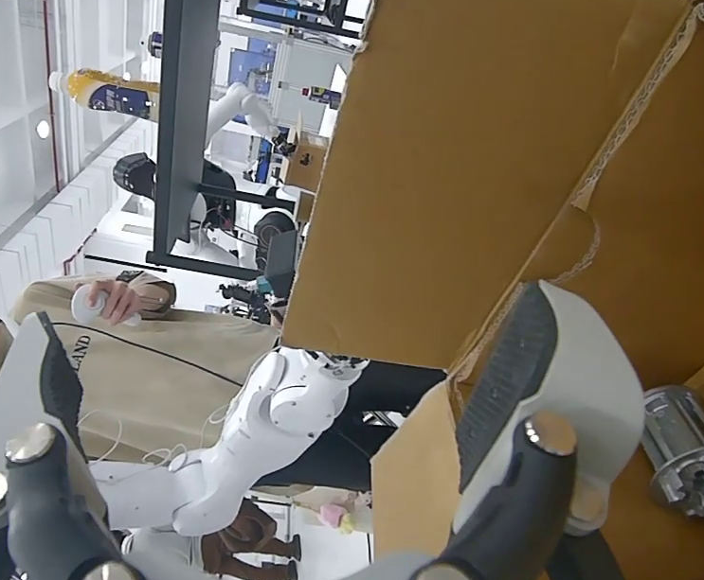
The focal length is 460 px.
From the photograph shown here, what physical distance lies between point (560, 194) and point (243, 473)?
529 millimetres

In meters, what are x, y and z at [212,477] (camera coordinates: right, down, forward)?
(-0.188, 0.257, 0.614)

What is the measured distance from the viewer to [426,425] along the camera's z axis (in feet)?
1.075

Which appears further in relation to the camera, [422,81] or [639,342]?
[639,342]

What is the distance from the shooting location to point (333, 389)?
1.653ft

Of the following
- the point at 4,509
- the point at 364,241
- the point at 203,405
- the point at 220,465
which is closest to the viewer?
the point at 4,509

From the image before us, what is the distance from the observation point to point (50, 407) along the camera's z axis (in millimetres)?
85

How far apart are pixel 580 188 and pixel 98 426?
84.1 cm

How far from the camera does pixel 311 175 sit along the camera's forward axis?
5.582ft

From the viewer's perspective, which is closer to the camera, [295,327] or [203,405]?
[295,327]

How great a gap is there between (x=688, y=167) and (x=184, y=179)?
0.763m

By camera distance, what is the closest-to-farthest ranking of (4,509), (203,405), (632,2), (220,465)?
(4,509) < (632,2) < (220,465) < (203,405)

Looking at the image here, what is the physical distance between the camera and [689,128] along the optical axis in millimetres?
202

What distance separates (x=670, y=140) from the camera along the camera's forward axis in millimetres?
206

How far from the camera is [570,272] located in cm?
25.2

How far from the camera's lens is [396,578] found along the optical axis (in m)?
0.063

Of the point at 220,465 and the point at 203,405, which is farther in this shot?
the point at 203,405

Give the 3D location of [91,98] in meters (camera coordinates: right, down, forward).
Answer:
(-0.416, -0.299, 0.673)

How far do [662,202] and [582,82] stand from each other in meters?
0.074

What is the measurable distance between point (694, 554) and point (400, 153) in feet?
0.848

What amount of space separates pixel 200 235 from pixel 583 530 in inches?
64.46

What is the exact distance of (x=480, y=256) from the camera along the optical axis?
0.254 m

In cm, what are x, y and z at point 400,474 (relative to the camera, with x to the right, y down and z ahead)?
(3.4, 13.7, 34.6)
